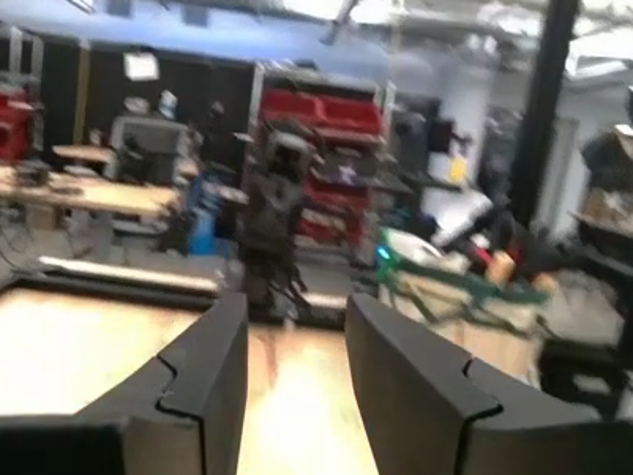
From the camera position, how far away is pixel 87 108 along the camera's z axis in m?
4.598

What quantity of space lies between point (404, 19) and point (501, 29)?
0.968 metres

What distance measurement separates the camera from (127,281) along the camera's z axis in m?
0.791

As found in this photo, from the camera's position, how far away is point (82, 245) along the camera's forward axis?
3.491 meters

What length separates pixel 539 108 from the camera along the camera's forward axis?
747mm

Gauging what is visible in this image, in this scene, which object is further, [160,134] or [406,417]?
[160,134]

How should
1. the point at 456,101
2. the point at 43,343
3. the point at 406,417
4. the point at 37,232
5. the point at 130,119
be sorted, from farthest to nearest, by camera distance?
the point at 456,101
the point at 37,232
the point at 130,119
the point at 43,343
the point at 406,417

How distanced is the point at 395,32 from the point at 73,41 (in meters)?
3.116

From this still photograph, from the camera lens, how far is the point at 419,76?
517.1 centimetres

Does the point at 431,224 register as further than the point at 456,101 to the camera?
No

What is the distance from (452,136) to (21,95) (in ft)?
12.483

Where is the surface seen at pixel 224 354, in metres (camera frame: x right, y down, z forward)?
(-0.014, 0.017, 0.076)

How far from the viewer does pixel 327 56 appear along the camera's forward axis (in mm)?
5072

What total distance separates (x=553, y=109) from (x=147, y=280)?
2.148 ft

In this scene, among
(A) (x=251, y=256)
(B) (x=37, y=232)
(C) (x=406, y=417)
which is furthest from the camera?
(B) (x=37, y=232)

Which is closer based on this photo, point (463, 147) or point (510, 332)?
point (510, 332)

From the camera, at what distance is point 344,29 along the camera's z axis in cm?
508.6

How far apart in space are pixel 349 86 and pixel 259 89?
842 millimetres

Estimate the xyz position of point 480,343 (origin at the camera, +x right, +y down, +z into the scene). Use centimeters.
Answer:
(18.4, 12.0, 60.8)

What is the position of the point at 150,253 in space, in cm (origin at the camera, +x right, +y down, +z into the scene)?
(-111.7, 10.7, 333.8)

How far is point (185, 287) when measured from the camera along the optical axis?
31.91 inches

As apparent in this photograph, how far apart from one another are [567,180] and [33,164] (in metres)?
5.437

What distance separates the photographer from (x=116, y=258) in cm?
317.8
